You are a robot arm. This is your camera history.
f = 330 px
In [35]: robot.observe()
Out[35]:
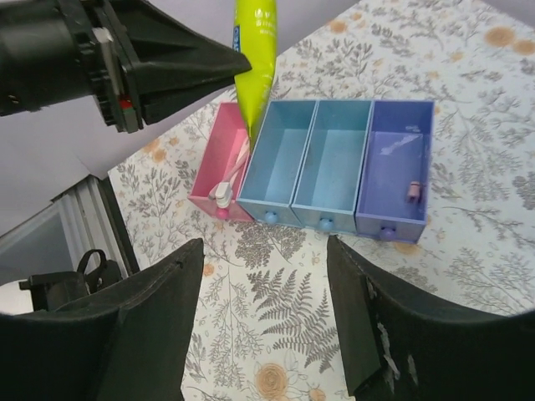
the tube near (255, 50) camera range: 0.227 meters
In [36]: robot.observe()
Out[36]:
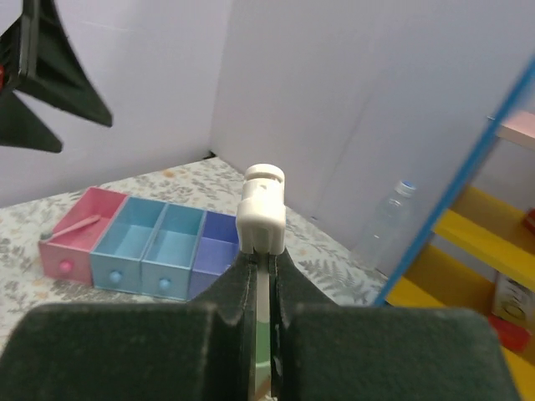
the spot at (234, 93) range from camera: 0.891 meters
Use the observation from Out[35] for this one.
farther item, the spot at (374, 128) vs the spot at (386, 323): the spot at (374, 128)
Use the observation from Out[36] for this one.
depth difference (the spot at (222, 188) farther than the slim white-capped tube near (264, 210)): 0.761 meters
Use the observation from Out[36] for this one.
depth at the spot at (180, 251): 0.632 meters
